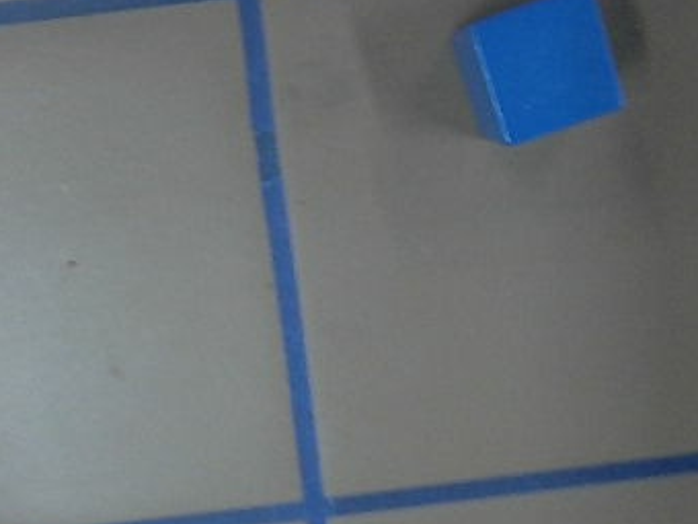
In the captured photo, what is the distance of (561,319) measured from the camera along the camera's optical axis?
441mm

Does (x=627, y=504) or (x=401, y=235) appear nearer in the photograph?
(x=401, y=235)

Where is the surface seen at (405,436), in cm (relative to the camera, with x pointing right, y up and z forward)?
(2.7, -8.3, 44.8)

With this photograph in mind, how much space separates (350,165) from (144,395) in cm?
14.2

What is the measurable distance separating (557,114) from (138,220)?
0.186 metres

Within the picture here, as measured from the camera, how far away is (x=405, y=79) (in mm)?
417

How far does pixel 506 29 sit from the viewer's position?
0.368 metres

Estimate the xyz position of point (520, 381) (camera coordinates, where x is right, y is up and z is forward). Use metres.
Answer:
(0.080, -0.056, 0.446)

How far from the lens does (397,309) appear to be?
17.18 inches

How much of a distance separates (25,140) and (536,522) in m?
0.297

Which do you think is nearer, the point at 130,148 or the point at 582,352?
the point at 130,148

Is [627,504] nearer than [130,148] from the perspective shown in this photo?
No

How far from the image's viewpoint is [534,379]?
446mm

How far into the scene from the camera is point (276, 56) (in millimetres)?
412

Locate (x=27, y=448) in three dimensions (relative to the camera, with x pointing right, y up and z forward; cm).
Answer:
(-15.0, -8.7, 44.0)

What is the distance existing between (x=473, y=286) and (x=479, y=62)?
110 millimetres

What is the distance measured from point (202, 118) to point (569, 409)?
21.7 centimetres

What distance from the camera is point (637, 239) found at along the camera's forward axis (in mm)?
436

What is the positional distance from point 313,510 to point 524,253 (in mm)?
158

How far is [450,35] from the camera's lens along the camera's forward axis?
16.32 inches

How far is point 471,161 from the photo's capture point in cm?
42.5
